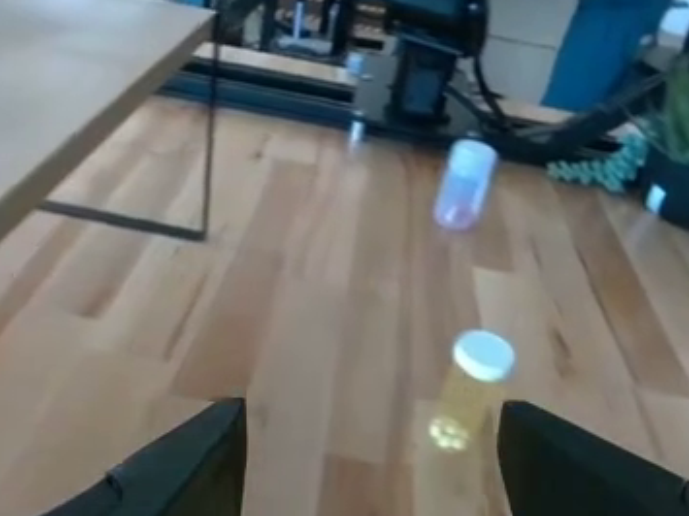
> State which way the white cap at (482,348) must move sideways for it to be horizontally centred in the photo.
left
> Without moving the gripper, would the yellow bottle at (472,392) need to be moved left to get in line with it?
Yes
